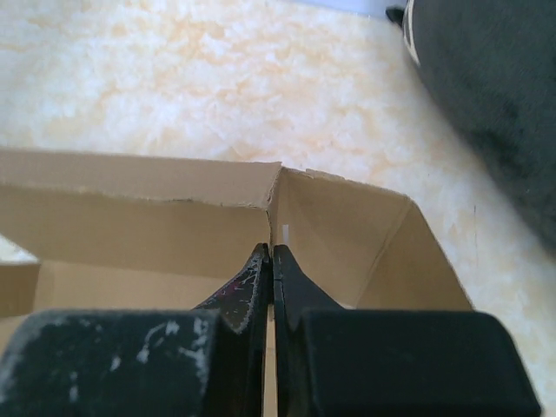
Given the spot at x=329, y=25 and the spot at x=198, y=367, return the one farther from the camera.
The spot at x=329, y=25 is farther.
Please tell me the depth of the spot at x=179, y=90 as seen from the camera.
Close to 42.8 cm.
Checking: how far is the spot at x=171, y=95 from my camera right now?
It's roughly 42.6 cm from the lens.
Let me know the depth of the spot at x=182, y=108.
The spot at x=182, y=108 sits about 41.8 cm away.
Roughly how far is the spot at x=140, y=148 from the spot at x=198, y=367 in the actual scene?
I get 41.2 cm.
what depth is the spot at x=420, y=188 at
The spot at x=420, y=188 sits about 37.0 cm away.
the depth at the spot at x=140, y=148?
40.2 cm from the camera.
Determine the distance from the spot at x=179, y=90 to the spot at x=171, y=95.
Around 1.1 cm.
